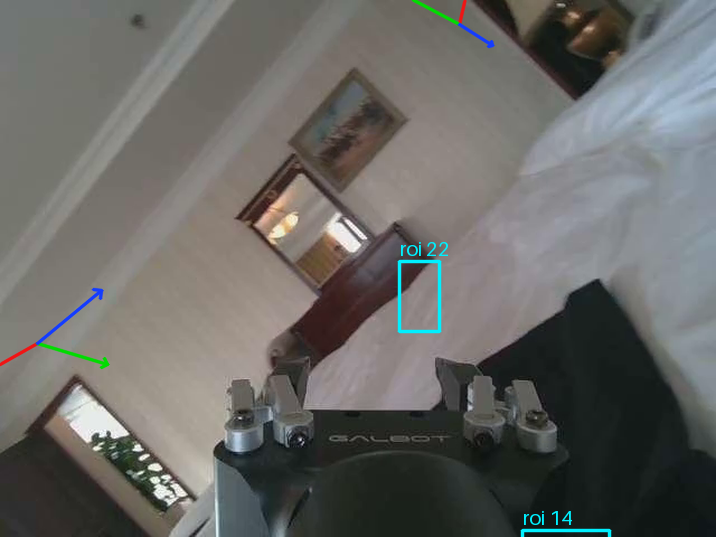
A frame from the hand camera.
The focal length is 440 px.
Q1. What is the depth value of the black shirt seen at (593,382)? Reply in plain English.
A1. Relative to the camera, the black shirt seen at (593,382) sits at a depth of 0.9ft.

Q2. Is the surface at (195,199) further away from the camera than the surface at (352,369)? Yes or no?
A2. Yes

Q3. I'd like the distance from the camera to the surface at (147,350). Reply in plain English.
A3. The depth of the surface at (147,350) is 13.6ft.

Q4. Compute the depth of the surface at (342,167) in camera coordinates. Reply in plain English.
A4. The z-distance from the camera to the surface at (342,167) is 11.9ft.

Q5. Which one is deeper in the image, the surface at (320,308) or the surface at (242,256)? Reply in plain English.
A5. For the surface at (242,256) versus the surface at (320,308), the deeper object is the surface at (242,256).

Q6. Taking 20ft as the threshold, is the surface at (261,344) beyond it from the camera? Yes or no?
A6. No

